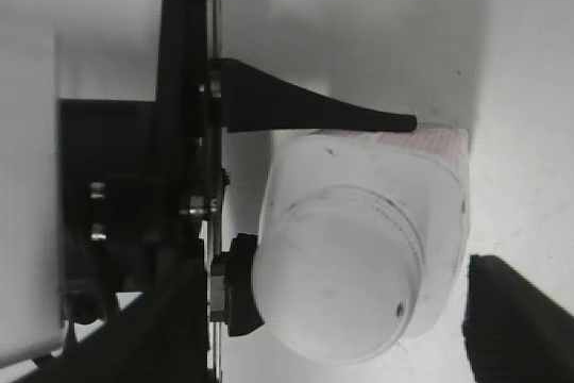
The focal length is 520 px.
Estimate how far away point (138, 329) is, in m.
0.087
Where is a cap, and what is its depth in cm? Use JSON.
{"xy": [340, 275], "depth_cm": 11.5}
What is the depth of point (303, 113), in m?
0.170
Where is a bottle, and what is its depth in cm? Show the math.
Pixel: (436, 178)
Edge pixels: (360, 133), (360, 361)
Apparent span = 361 - 133 = 228 px
Real span ≈ 5.9 cm
Distance from the camera = focal length × real span / apparent span = 520 × 5.9 / 228 = 13.5 cm
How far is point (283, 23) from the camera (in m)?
0.226
